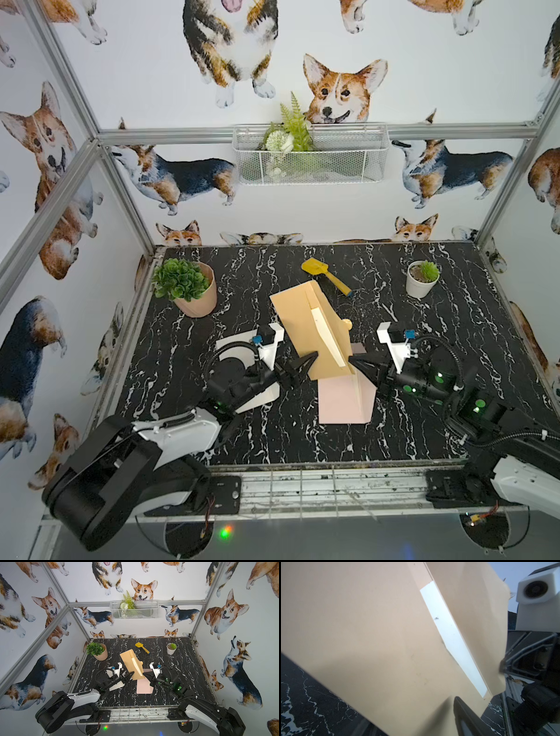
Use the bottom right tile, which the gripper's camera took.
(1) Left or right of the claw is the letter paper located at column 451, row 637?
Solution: Right
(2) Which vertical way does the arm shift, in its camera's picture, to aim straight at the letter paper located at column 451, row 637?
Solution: Up
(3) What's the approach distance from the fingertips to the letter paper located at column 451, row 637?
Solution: About 24 millimetres
